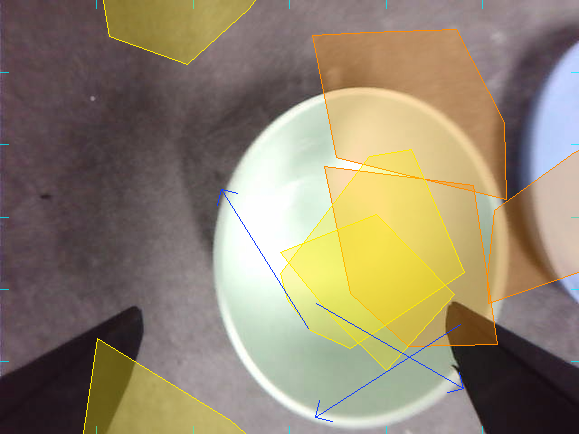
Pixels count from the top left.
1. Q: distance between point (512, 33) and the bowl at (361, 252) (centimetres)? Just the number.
18.0
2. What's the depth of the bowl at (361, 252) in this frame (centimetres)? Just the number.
22.5
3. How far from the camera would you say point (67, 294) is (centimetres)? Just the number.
18.0
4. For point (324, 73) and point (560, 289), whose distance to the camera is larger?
point (560, 289)
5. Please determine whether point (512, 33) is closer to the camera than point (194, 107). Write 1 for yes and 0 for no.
0
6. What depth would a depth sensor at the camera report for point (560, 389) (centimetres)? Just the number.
7.6
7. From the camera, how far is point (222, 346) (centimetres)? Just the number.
20.4
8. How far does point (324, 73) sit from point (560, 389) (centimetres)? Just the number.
18.7
